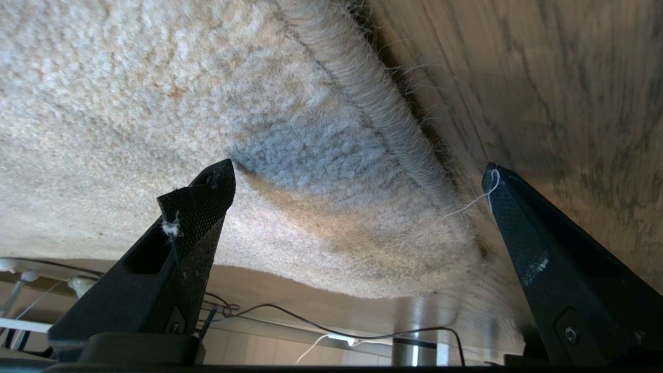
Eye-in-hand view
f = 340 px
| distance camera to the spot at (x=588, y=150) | 10 centimeters |
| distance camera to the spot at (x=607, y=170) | 11 centimeters |
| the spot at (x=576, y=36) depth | 7 centimeters |
